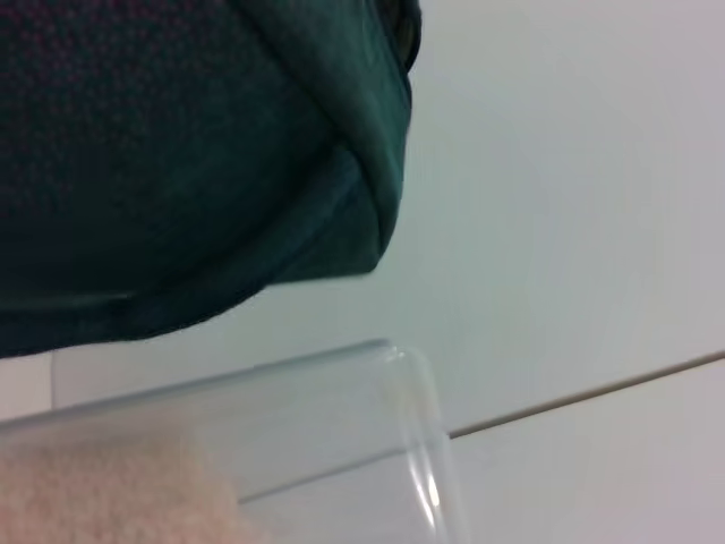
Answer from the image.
**Question:** How far is the surface at (461,275) from me, looking through this camera? Reply in plain English.
**Answer:** The camera is separated from the surface at (461,275) by 14.8 inches.

**Question:** Where along the depth axis is the surface at (606,116), counting from the camera? Reply in plain English.
**Answer:** The surface at (606,116) is at a depth of 15.5 inches.

**Question:** Compute the depth of the surface at (77,355) in camera coordinates. Reply in plain English.
**Answer:** The surface at (77,355) lies at roughly 16.0 inches from the camera.

**Question:** Tell me if the surface at (450,457) is beyond 10 inches from the camera. Write 1 for yes and 0 for no.
**Answer:** 1

**Question:** The surface at (512,282) — depth? Reply in plain English.
**Answer:** From where the picture was taken, the surface at (512,282) is about 14.5 inches away.

**Question:** Please report the distance between the lens and the surface at (612,382). Reply in plain English.
**Answer:** The surface at (612,382) has a depth from the camera of 13.4 inches.

